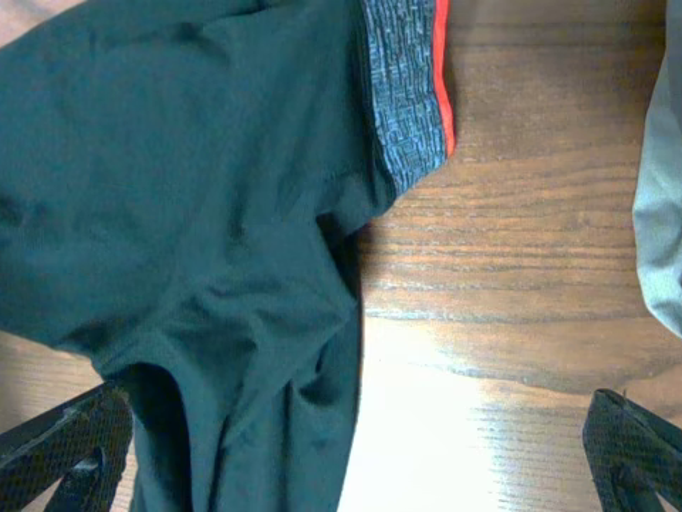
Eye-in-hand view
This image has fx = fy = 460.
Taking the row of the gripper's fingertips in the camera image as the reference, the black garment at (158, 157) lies above it.
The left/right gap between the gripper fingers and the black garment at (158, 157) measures 13 cm left.
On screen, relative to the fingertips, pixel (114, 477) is lower.
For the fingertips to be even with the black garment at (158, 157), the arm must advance 22 cm.
